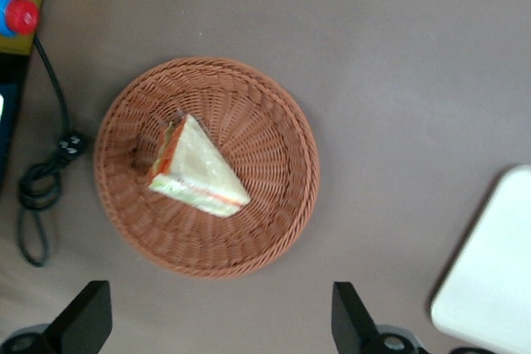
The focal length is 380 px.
Vertical direction in the photo, the red button to the sandwich: down.
the on-screen vertical direction for getting the basket at pixel (x=269, y=248) to the red button is up
The basket at pixel (x=269, y=248) is placed, relative to the red button, to the right in this shot.
The sandwich lies, in relation to the red button, on the right side of it in the image.
